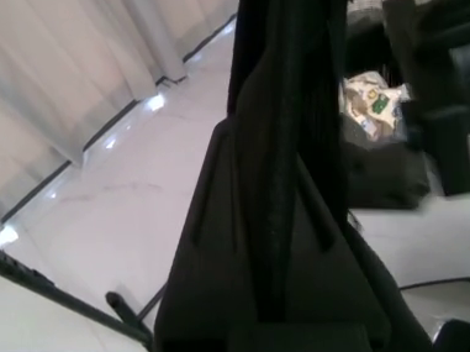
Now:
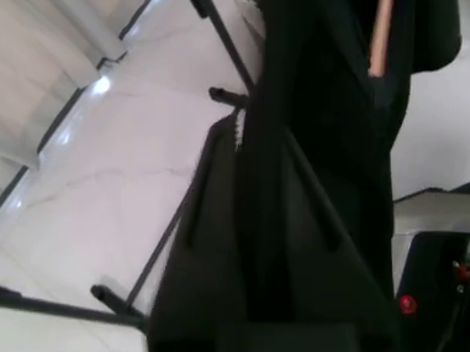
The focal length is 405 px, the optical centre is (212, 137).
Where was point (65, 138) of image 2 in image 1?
[111, 144]
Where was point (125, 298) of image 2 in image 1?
[137, 312]
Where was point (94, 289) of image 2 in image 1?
[109, 296]
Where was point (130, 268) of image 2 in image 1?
[147, 284]
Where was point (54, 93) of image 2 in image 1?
[112, 99]
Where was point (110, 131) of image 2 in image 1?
[155, 147]
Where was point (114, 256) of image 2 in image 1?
[134, 267]
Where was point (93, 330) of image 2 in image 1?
[99, 335]
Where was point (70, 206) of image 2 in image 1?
[103, 210]
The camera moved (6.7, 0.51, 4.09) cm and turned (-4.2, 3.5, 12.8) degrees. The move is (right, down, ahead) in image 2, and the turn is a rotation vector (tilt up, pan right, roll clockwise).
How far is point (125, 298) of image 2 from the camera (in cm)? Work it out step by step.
Same point in image 1: (137, 312)
Lens distortion: small
Corrected for the turn = (137, 312) rotated by (4.2, -3.5, -12.8) degrees = (151, 294)
Parallax in x = 151 - 125 = 26 px
Pixels from centre = 151 - 212 = -61 px
Depth = (focal length * move right - pixels from centre * move ahead) / parallax = (405 * 6.7 - (-61) * 4.09) / 26 = (2713.5 - (-249.49)) / 26 = 2962.99 / 26 = 114.0 cm
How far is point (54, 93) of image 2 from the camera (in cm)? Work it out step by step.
Same point in image 1: (112, 99)
Lens distortion: small
Corrected for the turn = (112, 99) rotated by (4.2, -3.5, -12.8) degrees = (75, 95)
Parallax in x = 75 - 54 = 21 px
Pixels from centre = 75 - 212 = -137 px
Depth = (focal length * move right - pixels from centre * move ahead) / parallax = (405 * 6.7 - (-137) * 4.09) / 21 = (2713.5 - (-560.33)) / 21 = 3273.83 / 21 = 155.9 cm
